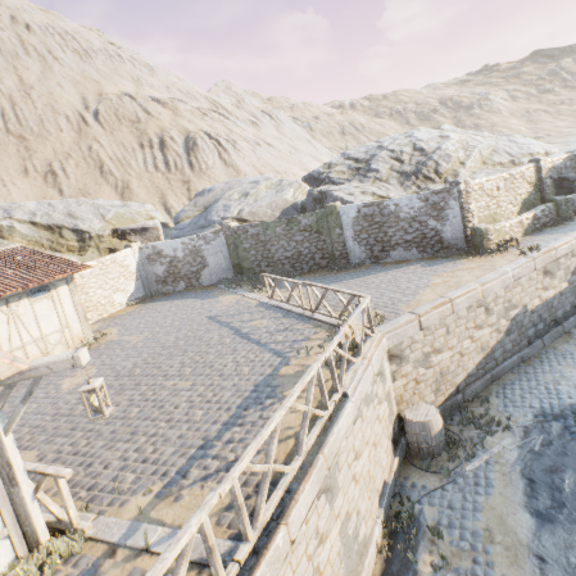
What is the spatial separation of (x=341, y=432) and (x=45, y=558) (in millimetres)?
4844

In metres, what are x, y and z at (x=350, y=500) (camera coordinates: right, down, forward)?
(1.27, 4.10, 8.42)

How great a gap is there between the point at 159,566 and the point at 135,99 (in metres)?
67.9

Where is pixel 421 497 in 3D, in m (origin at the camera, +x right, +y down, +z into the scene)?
(3.21, 4.90, 10.08)

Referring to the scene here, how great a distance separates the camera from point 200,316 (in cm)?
1795

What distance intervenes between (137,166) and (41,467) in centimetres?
4782

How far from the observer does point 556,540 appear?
8.22 m

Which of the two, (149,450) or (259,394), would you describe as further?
(259,394)

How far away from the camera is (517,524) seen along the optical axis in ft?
28.8

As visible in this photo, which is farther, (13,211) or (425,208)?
(13,211)

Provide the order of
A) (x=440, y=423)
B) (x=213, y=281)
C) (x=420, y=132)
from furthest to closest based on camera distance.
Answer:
(x=420, y=132), (x=213, y=281), (x=440, y=423)

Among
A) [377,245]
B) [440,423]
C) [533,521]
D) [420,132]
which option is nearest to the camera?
[533,521]

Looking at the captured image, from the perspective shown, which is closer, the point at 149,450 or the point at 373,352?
the point at 149,450

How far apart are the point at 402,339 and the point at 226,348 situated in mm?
5496

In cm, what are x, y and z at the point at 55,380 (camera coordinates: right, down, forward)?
(-753, 292, 1453)

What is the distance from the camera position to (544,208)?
18.5 metres

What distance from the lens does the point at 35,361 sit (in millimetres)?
6277

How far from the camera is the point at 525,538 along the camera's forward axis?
333 inches

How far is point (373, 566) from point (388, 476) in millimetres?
2097

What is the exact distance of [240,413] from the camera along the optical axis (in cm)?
934

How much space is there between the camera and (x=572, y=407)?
1153cm

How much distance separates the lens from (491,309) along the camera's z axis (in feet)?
44.1

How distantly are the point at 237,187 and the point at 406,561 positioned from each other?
23484 mm
